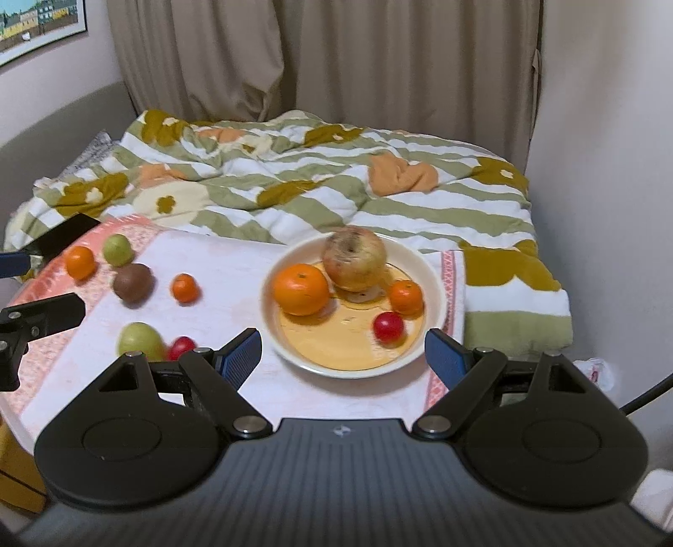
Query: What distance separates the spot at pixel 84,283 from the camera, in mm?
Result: I'd say 388 mm.
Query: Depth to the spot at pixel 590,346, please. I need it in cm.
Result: Estimated at 57.0 cm.
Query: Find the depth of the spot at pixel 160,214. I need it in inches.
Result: Around 33.0 in.
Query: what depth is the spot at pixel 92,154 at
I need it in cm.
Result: Its depth is about 113.2 cm.
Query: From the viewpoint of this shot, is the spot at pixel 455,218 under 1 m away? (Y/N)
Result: Y.
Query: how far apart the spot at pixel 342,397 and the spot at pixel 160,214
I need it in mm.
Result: Around 832 mm, point to point.
